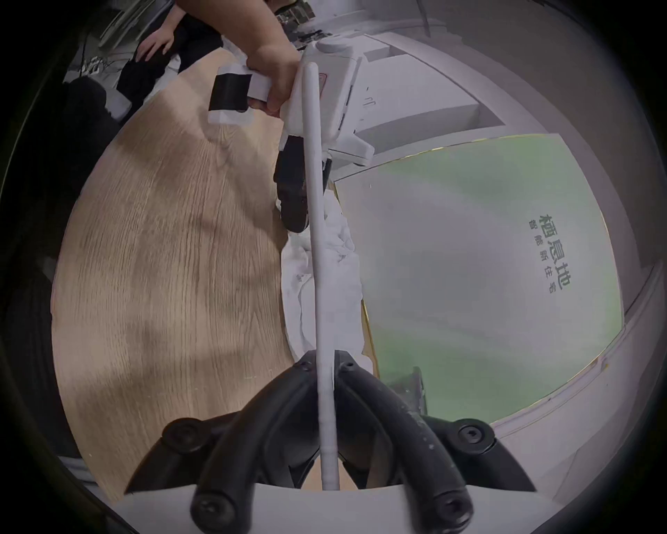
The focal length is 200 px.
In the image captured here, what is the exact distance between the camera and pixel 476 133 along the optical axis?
1089 mm

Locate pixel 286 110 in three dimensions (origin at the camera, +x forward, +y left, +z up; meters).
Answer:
(0.152, 0.047, 0.155)

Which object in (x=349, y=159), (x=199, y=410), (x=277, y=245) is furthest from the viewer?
(x=277, y=245)

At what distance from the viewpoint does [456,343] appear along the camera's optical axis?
1.831 feet

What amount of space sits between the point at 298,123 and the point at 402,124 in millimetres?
1979

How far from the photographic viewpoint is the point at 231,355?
0.168 m

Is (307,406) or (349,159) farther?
(349,159)

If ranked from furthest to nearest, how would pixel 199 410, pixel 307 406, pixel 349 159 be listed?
pixel 349 159, pixel 199 410, pixel 307 406

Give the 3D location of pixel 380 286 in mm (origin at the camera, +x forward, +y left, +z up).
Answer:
(692, -168, -70)

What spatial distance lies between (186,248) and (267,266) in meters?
0.124

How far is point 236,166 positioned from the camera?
0.244 m

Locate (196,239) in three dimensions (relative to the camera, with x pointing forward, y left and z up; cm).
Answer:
(16.5, 13.7, 2.8)

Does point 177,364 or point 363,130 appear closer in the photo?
point 177,364

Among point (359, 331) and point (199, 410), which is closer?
point (199, 410)

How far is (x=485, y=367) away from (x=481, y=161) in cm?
81.6

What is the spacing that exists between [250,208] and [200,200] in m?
0.089

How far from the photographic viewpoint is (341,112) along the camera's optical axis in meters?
0.144

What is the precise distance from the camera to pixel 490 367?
490 millimetres

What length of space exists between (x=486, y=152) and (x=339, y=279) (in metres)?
0.856

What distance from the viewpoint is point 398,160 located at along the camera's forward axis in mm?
739

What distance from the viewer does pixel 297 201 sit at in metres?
0.218

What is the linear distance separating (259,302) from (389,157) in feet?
2.669

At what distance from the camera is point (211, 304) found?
6.49 inches
